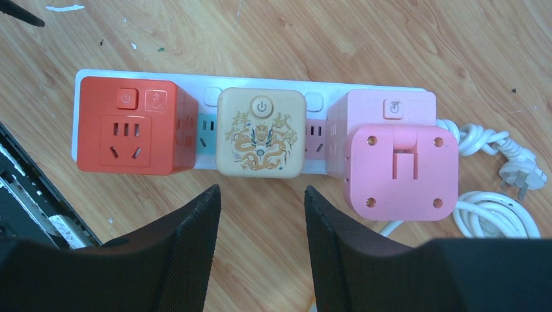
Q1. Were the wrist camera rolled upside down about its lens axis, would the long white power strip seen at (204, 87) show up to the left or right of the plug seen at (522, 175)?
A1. Right.

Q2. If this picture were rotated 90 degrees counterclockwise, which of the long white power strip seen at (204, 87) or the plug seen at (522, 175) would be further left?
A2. The long white power strip.

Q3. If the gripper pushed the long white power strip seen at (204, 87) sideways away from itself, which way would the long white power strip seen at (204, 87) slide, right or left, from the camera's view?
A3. Left.

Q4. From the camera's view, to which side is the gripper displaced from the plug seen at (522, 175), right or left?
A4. Left.

